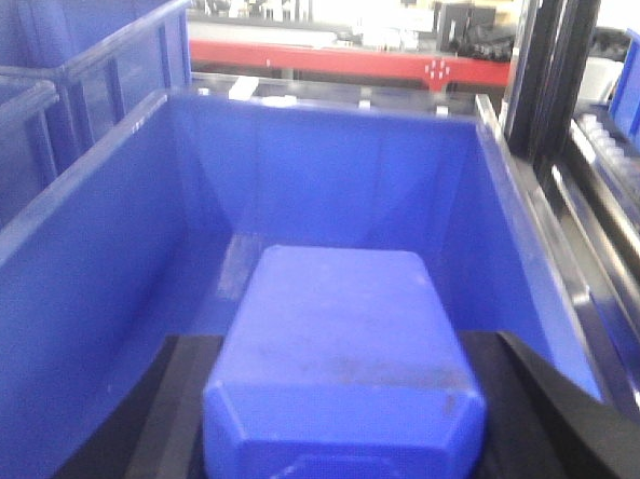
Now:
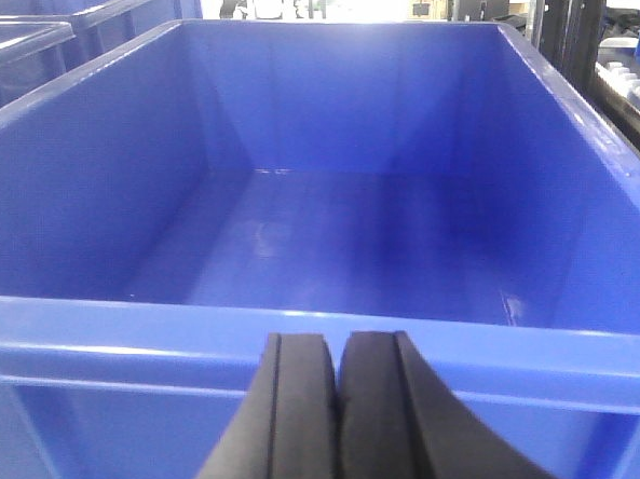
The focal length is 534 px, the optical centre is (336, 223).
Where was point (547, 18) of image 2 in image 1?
[527, 77]
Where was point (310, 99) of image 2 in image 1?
[292, 174]
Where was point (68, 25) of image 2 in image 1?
[51, 86]
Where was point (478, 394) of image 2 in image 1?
out of view
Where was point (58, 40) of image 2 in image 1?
[41, 104]
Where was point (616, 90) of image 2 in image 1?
[586, 153]
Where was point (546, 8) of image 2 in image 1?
[527, 67]
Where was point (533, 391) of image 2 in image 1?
out of view
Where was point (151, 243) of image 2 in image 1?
[129, 326]
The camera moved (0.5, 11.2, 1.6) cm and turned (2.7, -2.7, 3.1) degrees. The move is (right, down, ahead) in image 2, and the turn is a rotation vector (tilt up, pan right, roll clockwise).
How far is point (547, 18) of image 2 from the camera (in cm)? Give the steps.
In image 1: (527, 77)
Lens distortion: small
With the camera's turn undone = (527, 77) rotated by (-2.7, 2.7, -3.1) degrees = (546, 91)
Parallax in y = 91 − 18 = 73 px
Pixels from centre = 91 − 223 = -132 px
Depth = (focal length × move down − pixels from centre × move ahead) / parallax = (534 × 11.2 − (-132) × 1.6) / 73 = (5980.8 − (-211.2)) / 73 = 6192 / 73 = 84.8 cm
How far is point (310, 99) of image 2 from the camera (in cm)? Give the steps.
In image 1: (292, 174)
Lens distortion: small
With the camera's turn undone = (292, 174) rotated by (-2.7, 2.7, -3.1) degrees = (315, 201)
Parallax in y = 201 − 99 = 102 px
Pixels from centre = 201 − 223 = -22 px
Depth = (focal length × move down − pixels from centre × move ahead) / parallax = (534 × 11.2 − (-22) × 1.6) / 102 = (5980.8 − (-35.2)) / 102 = 6016 / 102 = 59.0 cm
